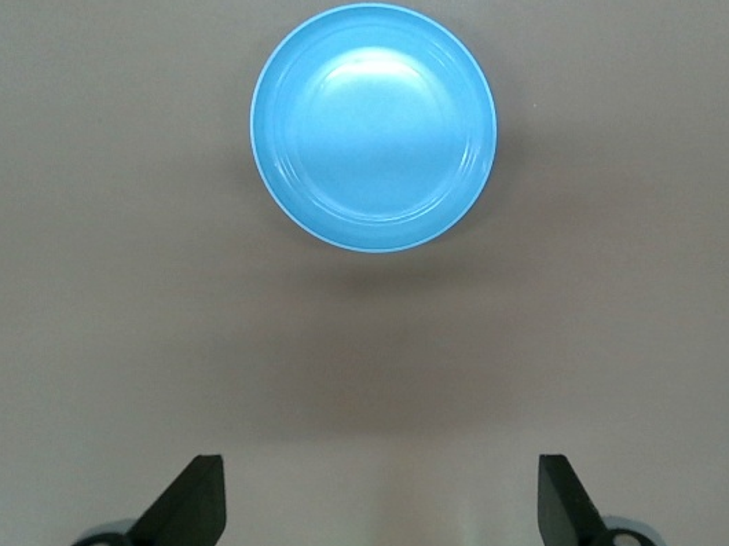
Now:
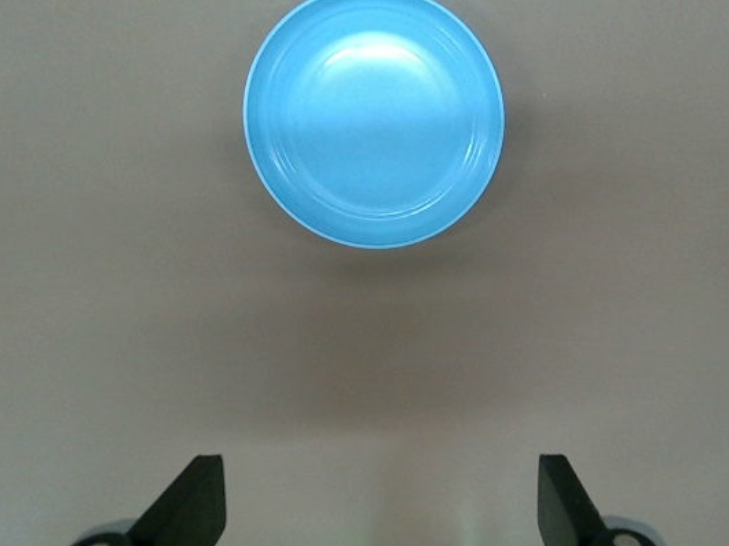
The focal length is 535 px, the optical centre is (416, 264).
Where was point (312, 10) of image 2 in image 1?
[315, 27]
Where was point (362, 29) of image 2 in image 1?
[362, 45]
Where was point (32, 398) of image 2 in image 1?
[42, 401]
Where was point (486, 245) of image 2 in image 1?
[481, 250]
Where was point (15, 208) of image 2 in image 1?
[32, 215]
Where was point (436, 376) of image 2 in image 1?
[434, 378]
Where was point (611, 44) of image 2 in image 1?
[597, 58]
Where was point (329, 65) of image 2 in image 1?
[331, 79]
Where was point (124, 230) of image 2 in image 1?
[134, 236]
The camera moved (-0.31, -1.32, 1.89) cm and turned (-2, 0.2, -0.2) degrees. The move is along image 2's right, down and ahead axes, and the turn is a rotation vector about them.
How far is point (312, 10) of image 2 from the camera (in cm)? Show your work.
Match in image 1: (315, 27)
Lens distortion: small
Without the rotation = (315, 27) rotated by (2, -0.2, 0.2) degrees = (312, 4)
Disparity in y = 4 - 10 = -6 px, too small to triangulate
Depth by eye ~ 37.6 cm
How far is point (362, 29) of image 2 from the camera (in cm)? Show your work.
Match in image 1: (362, 45)
Lens distortion: small
Without the rotation = (362, 45) rotated by (2, -0.2, 0.2) degrees = (360, 23)
Disparity in y = 23 - 29 = -6 px, too small to triangulate
Depth by eye ~ 39.4 cm
